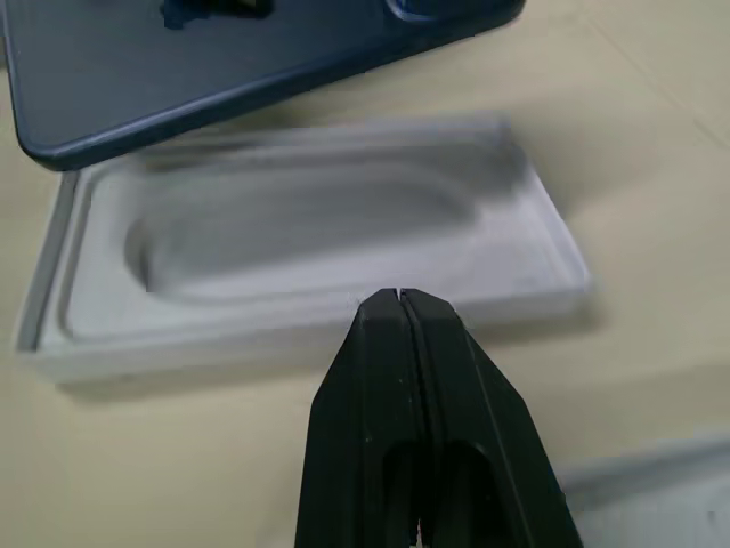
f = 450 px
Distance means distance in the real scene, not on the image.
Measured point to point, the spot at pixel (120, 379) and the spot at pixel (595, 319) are 169 mm apart.
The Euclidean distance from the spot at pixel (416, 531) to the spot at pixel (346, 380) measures 23 mm.
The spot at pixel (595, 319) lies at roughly 167 mm from the camera.
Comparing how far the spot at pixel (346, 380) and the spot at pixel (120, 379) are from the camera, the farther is the spot at pixel (120, 379).
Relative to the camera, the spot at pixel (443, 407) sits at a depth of 62 mm.
